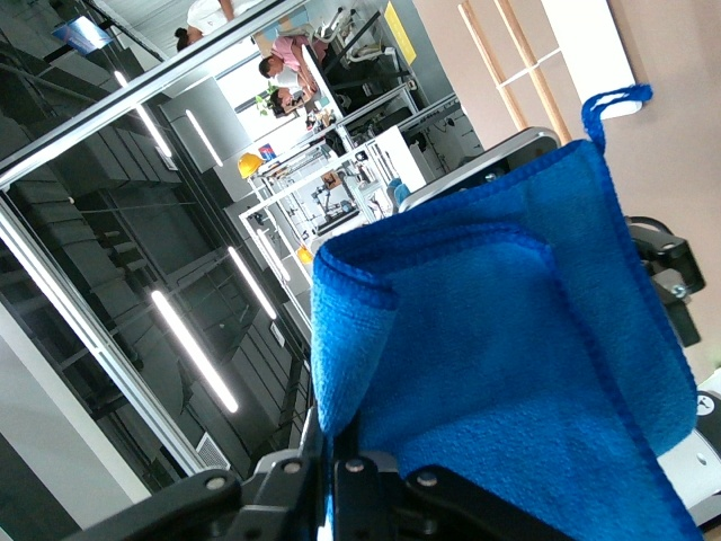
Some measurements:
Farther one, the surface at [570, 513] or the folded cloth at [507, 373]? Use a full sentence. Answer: Looking at the surface at [570, 513] and the folded cloth at [507, 373], the one further back is the folded cloth at [507, 373].
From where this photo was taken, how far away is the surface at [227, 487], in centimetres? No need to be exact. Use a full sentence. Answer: Seen from the camera, the surface at [227, 487] lies at a depth of 11cm.
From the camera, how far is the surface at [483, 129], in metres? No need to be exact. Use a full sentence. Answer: The distance between the lens and the surface at [483, 129] is 1.12m.
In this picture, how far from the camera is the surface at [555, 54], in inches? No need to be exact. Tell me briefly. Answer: Measured from the camera, the surface at [555, 54] is 27in away.
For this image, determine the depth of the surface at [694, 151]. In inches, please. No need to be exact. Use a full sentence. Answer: The camera sees the surface at [694, 151] at a depth of 21in.
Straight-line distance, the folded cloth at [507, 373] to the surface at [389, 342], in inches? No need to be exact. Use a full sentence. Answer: distance from the folded cloth at [507, 373] to the surface at [389, 342] is roughly 2in
